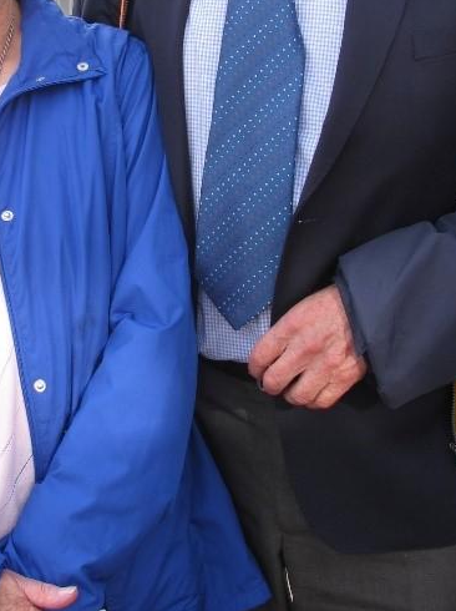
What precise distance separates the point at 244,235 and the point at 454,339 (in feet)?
1.00

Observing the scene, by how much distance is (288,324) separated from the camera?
1346mm

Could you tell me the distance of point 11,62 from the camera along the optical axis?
140cm

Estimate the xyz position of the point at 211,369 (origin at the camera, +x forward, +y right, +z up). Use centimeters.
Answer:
(158, -3, -9)

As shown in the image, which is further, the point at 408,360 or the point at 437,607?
the point at 437,607

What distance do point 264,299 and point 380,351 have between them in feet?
0.65

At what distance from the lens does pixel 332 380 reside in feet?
4.44

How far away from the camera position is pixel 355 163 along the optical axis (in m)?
1.37

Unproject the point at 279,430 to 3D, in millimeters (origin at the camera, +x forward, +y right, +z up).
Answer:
(1499, 70, -170)

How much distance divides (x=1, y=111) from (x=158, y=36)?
28 cm

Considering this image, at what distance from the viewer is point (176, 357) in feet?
4.34

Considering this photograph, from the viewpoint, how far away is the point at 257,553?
1640 millimetres

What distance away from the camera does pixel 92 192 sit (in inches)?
52.4

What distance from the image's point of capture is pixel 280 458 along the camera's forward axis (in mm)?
1560

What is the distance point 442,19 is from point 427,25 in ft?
0.07

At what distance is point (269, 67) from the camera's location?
1380 mm

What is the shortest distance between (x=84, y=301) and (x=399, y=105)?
475 millimetres

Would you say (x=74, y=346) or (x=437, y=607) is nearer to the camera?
(x=74, y=346)

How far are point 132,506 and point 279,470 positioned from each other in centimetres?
33

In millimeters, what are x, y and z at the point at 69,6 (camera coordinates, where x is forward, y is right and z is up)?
(11556, -1791, 3366)
